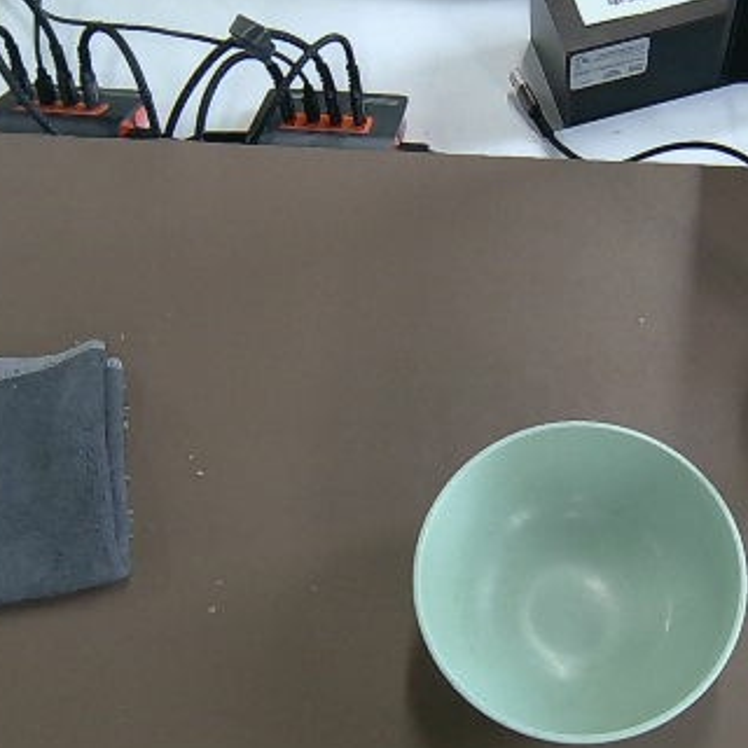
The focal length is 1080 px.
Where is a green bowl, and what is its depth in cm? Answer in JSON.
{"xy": [580, 580], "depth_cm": 47.8}
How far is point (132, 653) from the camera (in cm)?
48.4
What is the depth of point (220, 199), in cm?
57.1
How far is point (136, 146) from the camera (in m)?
0.58
